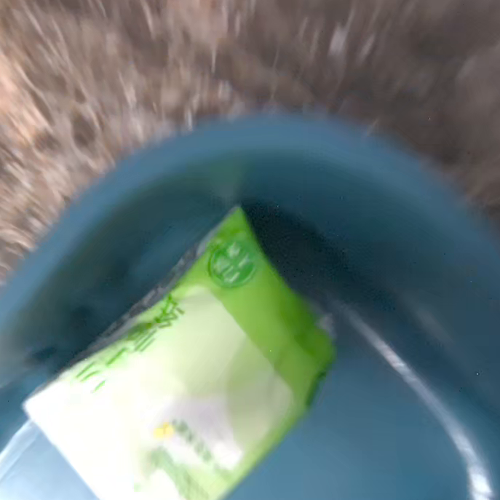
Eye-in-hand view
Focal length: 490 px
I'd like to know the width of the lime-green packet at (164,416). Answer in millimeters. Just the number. 46
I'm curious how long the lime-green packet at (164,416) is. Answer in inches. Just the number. 2.7
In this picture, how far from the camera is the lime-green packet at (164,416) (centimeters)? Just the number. 12.2
